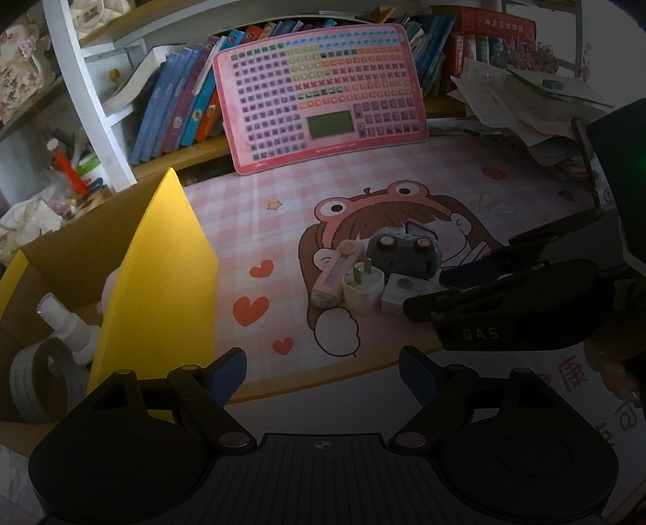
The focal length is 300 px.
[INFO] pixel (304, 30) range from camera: 37.1 cm
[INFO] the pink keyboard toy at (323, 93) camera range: 39.6 cm
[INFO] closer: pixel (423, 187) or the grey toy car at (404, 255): the grey toy car at (404, 255)
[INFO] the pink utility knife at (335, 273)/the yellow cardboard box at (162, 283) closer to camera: the yellow cardboard box
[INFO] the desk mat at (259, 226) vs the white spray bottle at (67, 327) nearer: the white spray bottle
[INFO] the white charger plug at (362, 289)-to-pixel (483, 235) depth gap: 5.6 cm
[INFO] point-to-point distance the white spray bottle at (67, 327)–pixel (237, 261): 18.7 cm
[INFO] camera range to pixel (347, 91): 39.7 cm
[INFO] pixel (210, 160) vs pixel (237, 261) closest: pixel (237, 261)
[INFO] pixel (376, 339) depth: 22.1 cm
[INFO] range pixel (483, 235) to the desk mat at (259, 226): 24.4 cm
